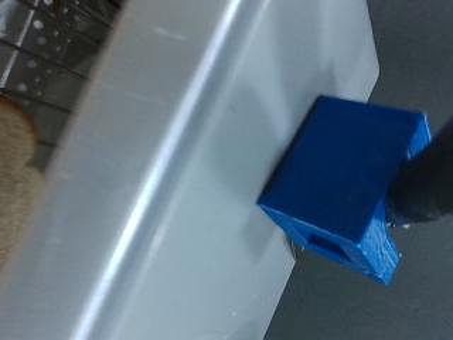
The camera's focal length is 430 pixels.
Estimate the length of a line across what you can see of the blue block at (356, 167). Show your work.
Real size ≈ 6.5 cm
Opposite edges: (318, 253), (383, 108)
Size in pixels = sqrt((383 - 318)^2 + (253 - 108)^2) = 159 px
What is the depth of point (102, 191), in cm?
9.6
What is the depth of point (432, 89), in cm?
39.5
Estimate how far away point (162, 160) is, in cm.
9.9
